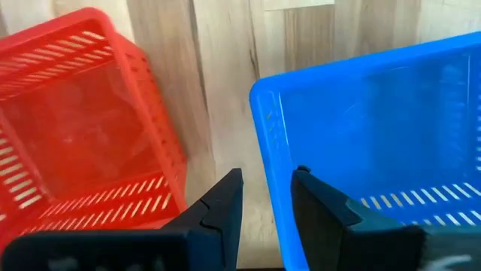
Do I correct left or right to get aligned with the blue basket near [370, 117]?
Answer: right
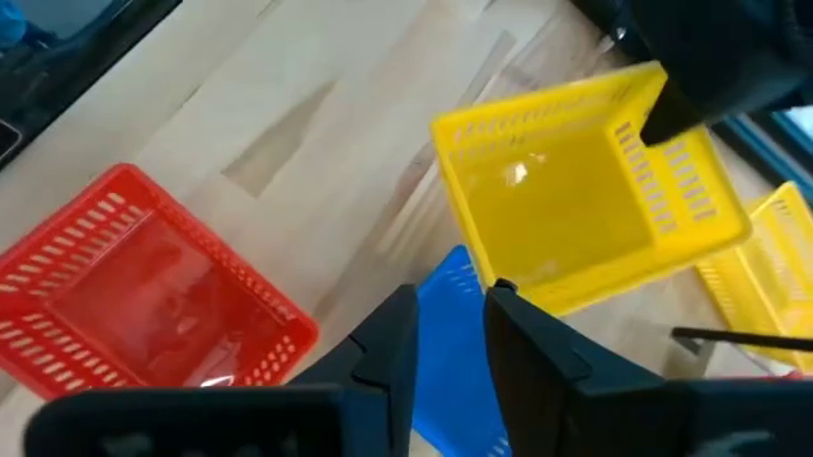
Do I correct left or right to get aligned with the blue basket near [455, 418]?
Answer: right
